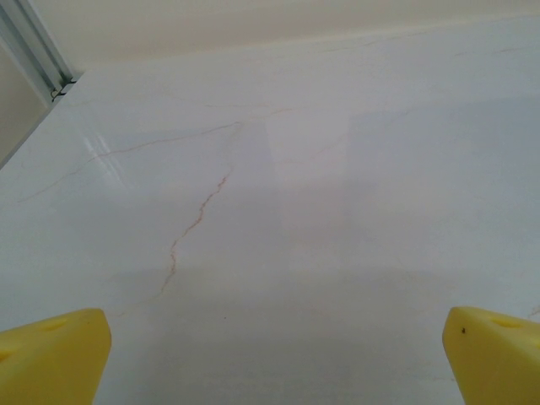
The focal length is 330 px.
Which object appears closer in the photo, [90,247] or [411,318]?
[411,318]

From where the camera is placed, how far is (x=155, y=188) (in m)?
0.25

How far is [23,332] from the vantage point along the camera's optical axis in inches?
3.11

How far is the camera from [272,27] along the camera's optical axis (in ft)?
1.31

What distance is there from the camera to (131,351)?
165 millimetres

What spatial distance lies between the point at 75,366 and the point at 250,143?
0.21 m

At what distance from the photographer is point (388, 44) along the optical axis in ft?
1.18

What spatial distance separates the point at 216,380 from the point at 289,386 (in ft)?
0.11

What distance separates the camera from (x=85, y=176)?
0.877 feet

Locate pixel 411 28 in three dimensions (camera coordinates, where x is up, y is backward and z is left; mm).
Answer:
(201, -379, -162)

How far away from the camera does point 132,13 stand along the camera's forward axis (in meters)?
0.39

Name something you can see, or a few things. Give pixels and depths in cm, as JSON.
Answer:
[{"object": "tabletop", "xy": [198, 218], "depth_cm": 22.0}]

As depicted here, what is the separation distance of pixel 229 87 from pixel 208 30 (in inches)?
4.79

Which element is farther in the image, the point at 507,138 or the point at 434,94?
the point at 434,94

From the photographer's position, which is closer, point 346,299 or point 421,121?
point 346,299

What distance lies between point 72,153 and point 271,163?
183mm

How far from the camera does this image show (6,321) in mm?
185

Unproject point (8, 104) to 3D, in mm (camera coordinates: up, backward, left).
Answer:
(114, -383, 306)
